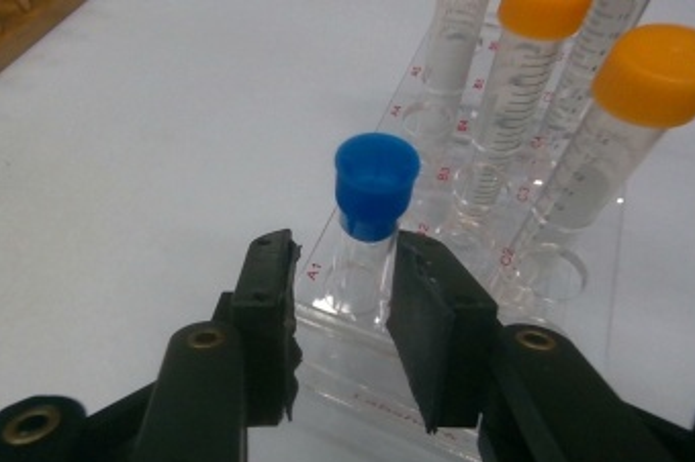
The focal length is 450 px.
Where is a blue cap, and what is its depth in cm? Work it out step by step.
Position in the image: (377, 158)
Endpoints: (336, 187), (411, 187)
Span in pixels = 411 − 336 = 75 px
True span ≈ 1.5 cm
Distance = focal length × true span ÷ span in pixels = 450 × 1.5 ÷ 75 = 9.0 cm
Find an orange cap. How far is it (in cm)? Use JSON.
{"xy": [665, 68], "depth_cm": 8.6}
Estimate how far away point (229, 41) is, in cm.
31.8
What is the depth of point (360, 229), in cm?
9.4
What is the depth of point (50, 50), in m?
0.337
